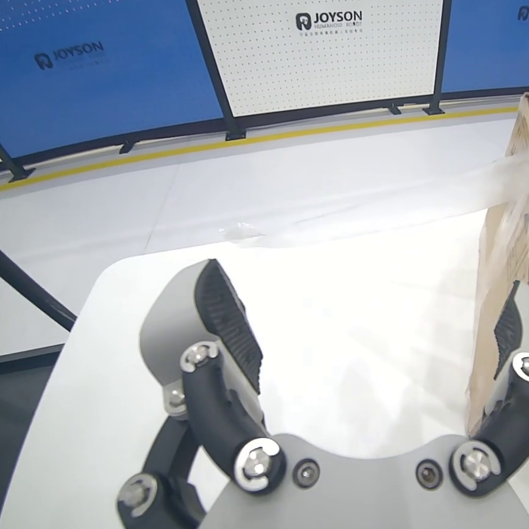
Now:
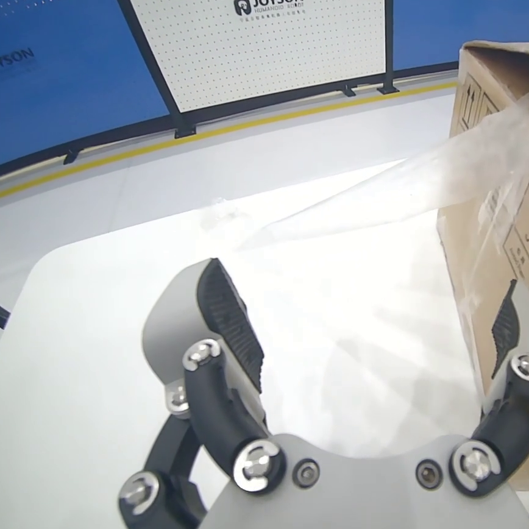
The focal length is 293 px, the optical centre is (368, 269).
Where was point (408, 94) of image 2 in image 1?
[453, 116]
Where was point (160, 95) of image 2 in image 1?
[217, 98]
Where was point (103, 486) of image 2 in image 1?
hidden
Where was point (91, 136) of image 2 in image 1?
[148, 130]
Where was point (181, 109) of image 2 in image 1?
[234, 113]
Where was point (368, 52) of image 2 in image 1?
[418, 73]
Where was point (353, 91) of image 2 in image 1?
[399, 109]
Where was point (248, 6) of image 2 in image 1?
[309, 22]
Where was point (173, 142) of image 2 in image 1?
[224, 144]
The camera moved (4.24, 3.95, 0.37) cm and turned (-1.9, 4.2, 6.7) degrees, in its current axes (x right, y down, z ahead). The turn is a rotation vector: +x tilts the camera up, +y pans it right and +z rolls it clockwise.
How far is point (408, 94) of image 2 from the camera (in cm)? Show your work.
Same point in image 1: (453, 116)
Lens distortion: small
Corrected for the turn = (453, 116) rotated by (1.9, -4.2, -6.7) degrees = (413, 98)
Shift in x = 413 - 408 = 5 px, too small to triangulate
Estimated depth ~ 217.7 cm
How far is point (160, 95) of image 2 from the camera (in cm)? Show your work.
Same point in image 1: (217, 98)
Lens distortion: too large to triangulate
Estimated depth ~ 172.1 cm
